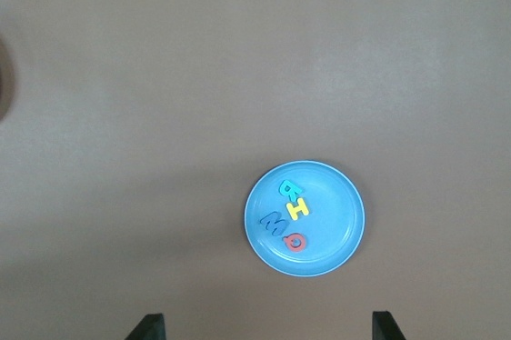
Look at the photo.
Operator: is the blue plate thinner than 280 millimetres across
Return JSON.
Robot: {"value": true}
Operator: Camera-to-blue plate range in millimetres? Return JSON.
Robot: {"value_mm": 593}
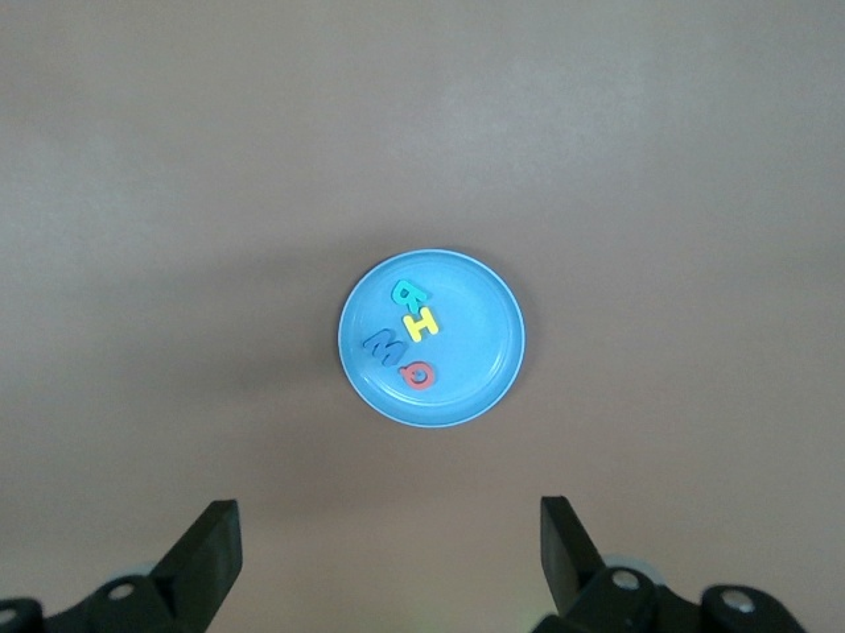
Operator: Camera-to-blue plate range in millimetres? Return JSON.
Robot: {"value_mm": 554}
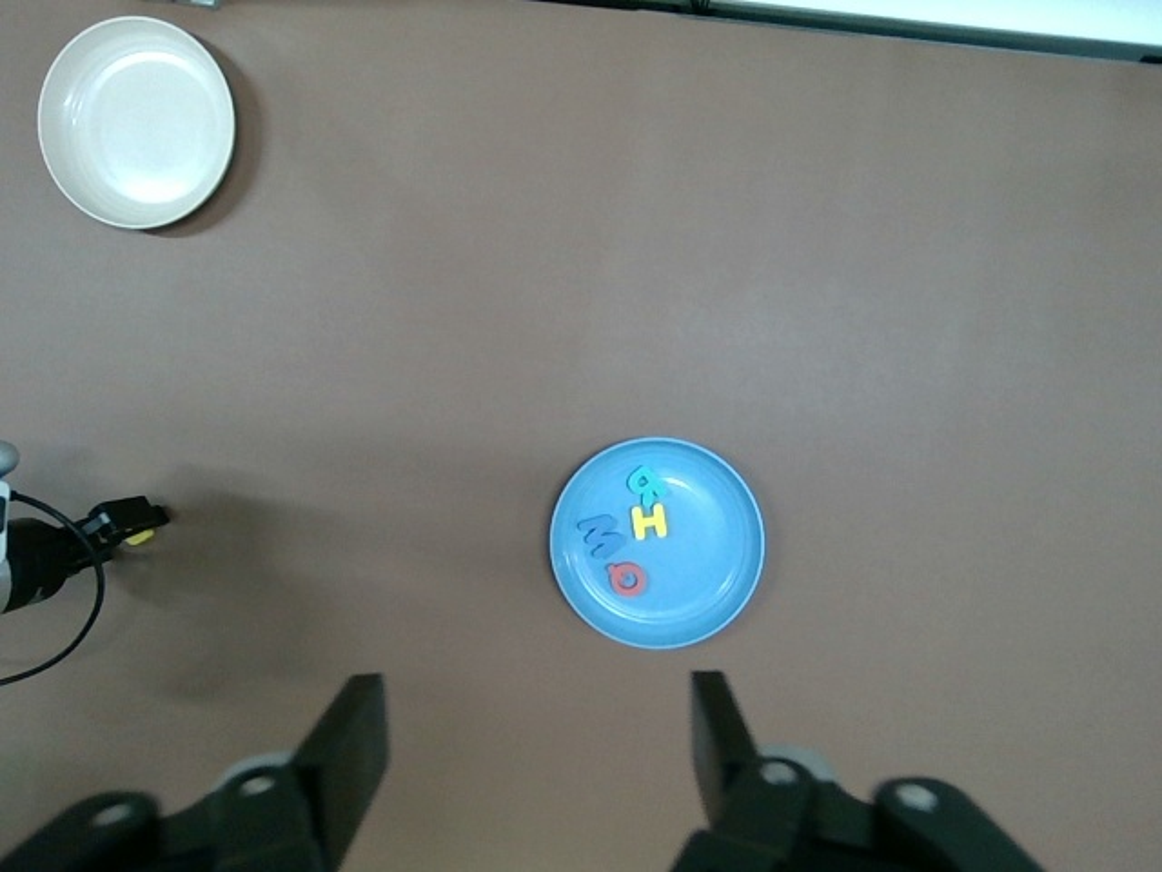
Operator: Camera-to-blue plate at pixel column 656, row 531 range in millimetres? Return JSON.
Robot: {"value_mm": 665}
